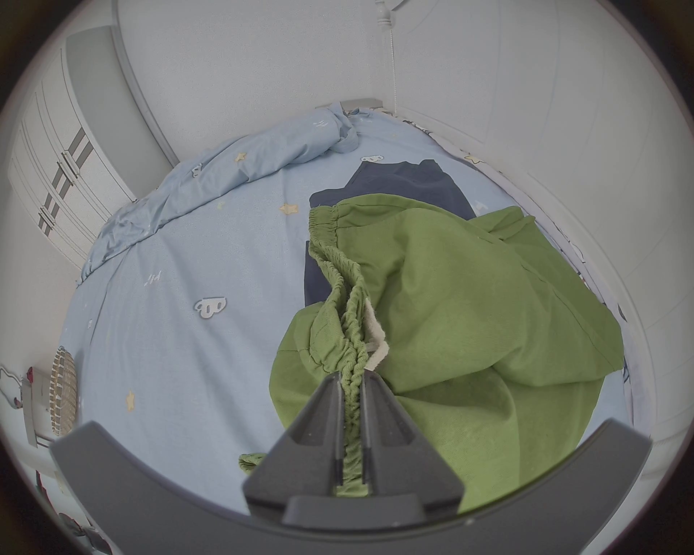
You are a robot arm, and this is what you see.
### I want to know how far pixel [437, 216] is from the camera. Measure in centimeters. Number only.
15.9

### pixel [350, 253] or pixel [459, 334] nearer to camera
pixel [459, 334]

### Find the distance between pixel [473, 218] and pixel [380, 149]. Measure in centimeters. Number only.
30.0

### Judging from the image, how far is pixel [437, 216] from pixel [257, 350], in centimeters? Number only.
22.6

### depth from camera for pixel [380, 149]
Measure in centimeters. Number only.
39.7

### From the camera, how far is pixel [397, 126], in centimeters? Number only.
48.2

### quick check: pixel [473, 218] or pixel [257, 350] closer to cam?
pixel [257, 350]

